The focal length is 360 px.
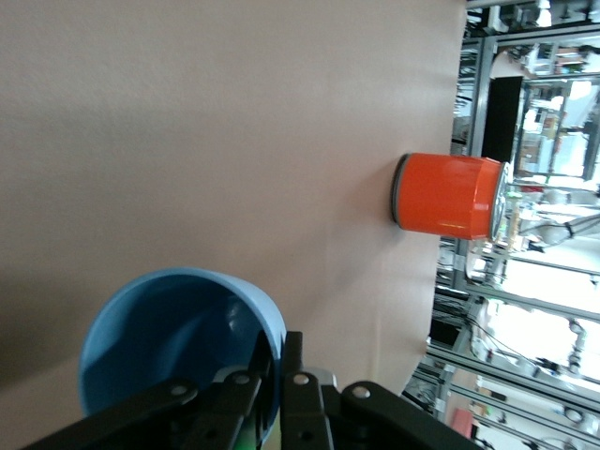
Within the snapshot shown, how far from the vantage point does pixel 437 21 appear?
875mm

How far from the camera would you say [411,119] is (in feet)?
2.712

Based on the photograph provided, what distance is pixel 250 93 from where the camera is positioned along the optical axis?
15.42 inches

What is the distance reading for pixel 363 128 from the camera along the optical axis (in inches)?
24.81

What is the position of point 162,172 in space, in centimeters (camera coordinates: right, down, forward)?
(-12.2, -4.9, 31.6)

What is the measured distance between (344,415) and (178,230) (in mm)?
271

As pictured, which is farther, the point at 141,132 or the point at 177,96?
the point at 177,96

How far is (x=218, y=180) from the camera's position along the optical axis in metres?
0.372

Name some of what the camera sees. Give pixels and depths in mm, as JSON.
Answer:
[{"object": "cup", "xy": [179, 338], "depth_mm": 191}]

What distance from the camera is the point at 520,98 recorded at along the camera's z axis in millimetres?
1568

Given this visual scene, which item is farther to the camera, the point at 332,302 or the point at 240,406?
the point at 332,302

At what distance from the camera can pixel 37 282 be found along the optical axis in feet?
0.813

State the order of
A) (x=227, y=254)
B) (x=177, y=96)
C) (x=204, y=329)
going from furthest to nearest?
(x=227, y=254) > (x=177, y=96) > (x=204, y=329)

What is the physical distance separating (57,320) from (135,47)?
21.3 centimetres

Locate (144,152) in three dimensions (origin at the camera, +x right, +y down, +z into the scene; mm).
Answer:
(-131, -64, 300)

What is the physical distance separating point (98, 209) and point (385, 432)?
261 millimetres

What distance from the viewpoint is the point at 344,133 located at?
0.578 meters

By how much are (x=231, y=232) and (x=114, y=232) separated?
13.2cm
